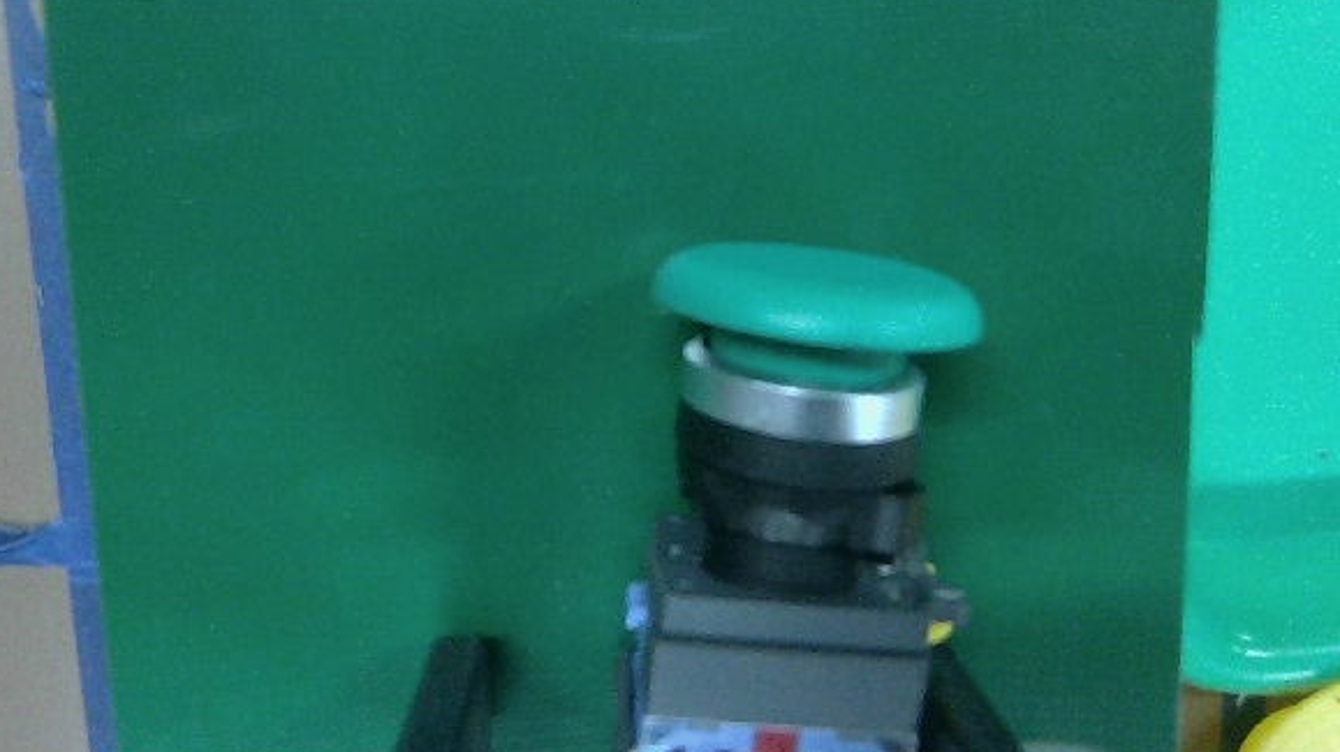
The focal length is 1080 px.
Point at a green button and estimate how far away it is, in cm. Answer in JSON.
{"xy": [797, 313], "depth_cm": 12.4}
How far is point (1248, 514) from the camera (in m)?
0.22
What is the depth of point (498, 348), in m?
0.14
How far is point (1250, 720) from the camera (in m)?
0.22
